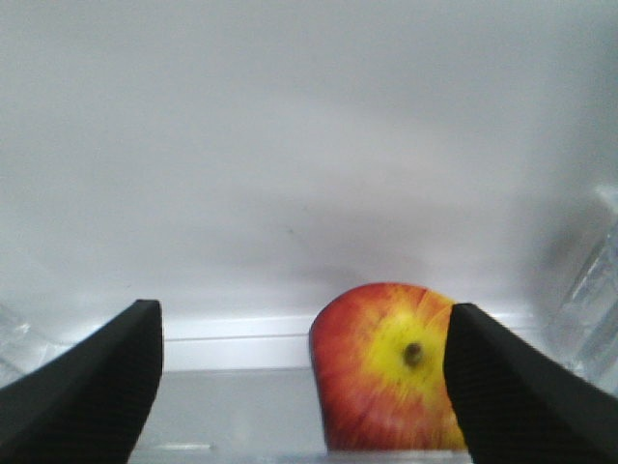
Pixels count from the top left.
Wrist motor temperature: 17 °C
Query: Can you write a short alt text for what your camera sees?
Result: A red and yellow fruit sits between two black gripper fingers in front of a plain whitish background.
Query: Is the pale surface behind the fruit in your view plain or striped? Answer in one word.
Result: Plain
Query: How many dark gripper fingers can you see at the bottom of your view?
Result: Two fingers
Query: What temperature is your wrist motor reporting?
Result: My wrist motor is reporting 17 °C.
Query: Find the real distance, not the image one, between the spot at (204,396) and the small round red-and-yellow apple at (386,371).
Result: approx. 11.6cm
